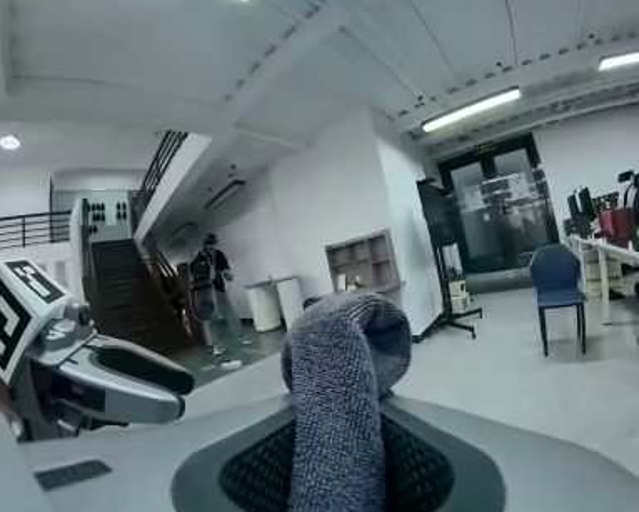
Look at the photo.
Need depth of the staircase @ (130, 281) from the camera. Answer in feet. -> That's 15.9 feet.
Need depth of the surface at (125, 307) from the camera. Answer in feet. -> That's 13.4 feet.
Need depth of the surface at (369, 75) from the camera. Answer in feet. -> That's 7.7 feet.
